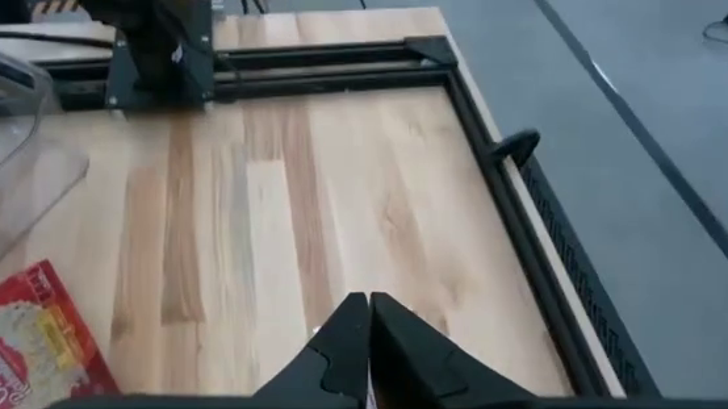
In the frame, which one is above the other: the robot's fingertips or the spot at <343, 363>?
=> The robot's fingertips appear above the spot at <343, 363> in the frame.
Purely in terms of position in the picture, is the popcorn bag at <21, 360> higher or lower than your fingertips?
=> In the picture, the popcorn bag at <21, 360> appears lower than the fingertips.
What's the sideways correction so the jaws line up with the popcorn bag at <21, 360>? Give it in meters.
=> Best guess: 0.271 m left.
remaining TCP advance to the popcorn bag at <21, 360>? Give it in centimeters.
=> Estimated 20.5 cm.
